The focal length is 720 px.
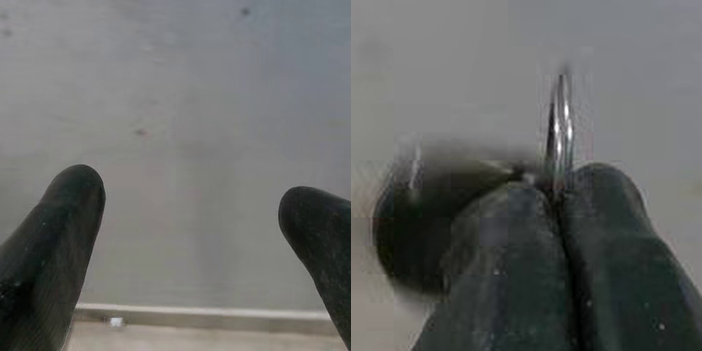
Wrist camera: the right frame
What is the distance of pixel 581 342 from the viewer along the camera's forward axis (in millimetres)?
67

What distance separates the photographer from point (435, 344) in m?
0.066

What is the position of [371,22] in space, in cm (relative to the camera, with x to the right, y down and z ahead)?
(-10.6, -10.4, 48.9)

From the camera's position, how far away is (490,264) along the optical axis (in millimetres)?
72

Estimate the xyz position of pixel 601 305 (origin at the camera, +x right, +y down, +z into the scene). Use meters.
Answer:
(0.007, 0.012, 0.067)

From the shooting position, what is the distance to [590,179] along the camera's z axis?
0.096 meters

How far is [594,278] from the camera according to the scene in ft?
0.233

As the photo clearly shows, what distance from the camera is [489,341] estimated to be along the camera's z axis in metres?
0.063

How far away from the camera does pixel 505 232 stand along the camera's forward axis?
0.078 meters

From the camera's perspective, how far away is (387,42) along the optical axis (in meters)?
0.489

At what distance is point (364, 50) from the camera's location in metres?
0.503
